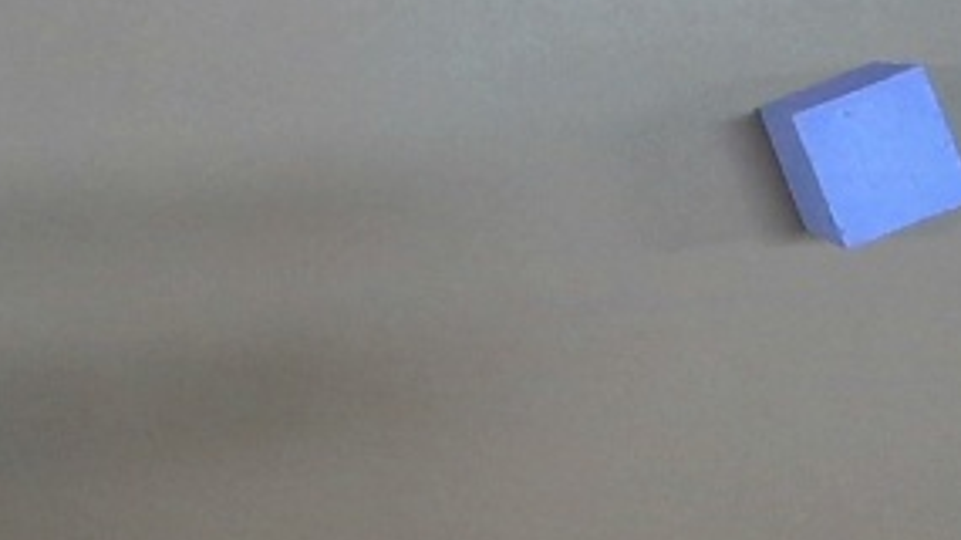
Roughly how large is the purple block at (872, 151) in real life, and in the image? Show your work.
True size ≈ 6.7 cm
Endpoints: (791, 184), (945, 123)
Apparent size = √((945 − 791)² + (184 − 123)²) = 166 px
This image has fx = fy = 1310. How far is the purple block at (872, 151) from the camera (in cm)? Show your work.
Depth = focal length × true size / apparent size = 1310 × 6.7 / 166 = 52.9 cm
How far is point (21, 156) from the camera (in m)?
0.602
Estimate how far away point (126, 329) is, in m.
0.608
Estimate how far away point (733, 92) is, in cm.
59.4
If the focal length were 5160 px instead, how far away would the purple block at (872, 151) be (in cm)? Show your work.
Depth = focal length × true size / apparent size = 5160 × 6.7 / 166 = 208.3 cm
